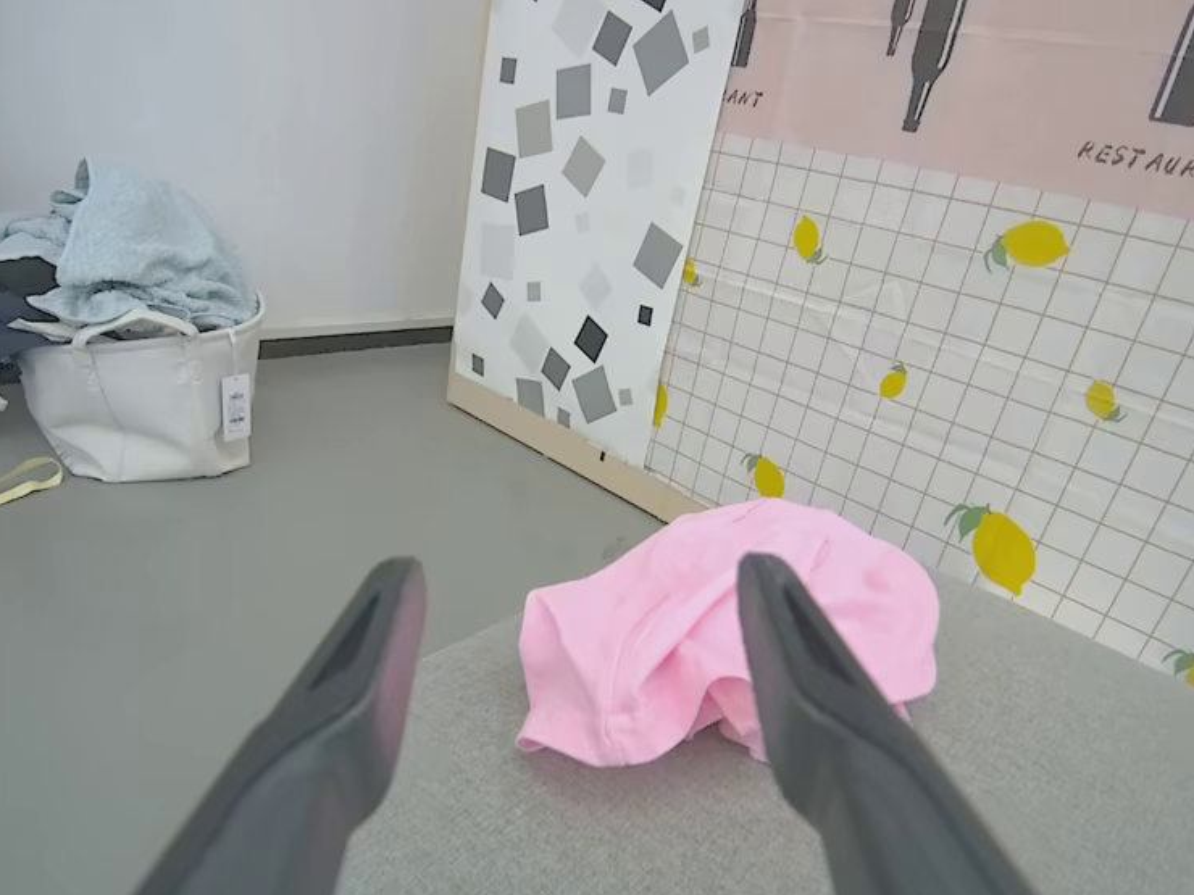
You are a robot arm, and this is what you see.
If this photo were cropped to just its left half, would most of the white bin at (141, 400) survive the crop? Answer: yes
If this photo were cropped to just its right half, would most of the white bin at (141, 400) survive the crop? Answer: no
